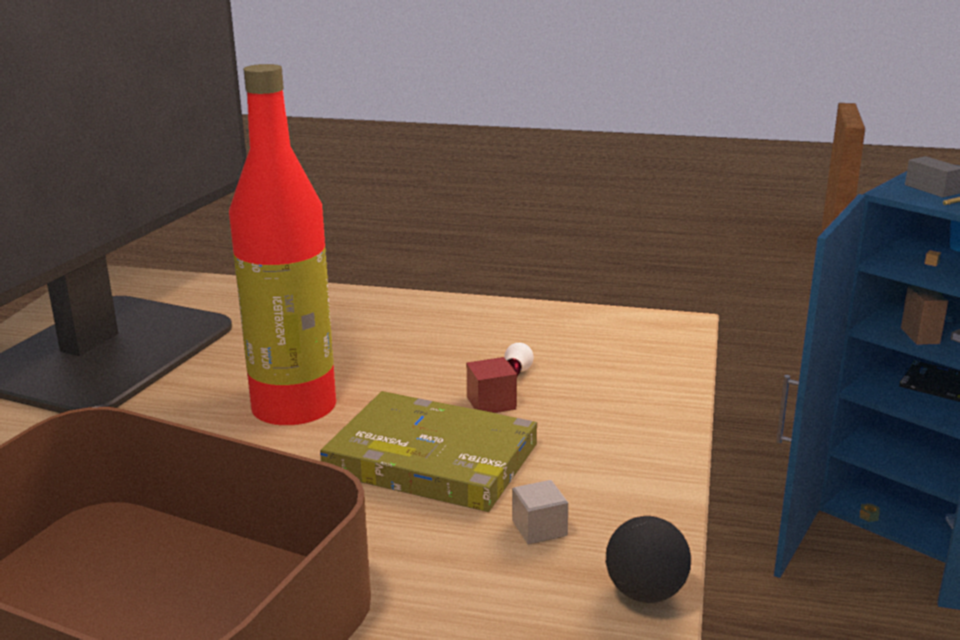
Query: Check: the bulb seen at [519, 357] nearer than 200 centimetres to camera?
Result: yes
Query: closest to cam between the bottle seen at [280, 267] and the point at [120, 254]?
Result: The bottle seen at [280, 267], it seems.
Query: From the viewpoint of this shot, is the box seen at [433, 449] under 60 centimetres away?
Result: no
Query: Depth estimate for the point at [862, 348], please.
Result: I'd say 231.5 centimetres.
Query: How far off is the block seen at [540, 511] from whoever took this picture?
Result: 77.0 centimetres, roughly.
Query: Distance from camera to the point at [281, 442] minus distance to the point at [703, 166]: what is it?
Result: Estimated -391.1 centimetres.
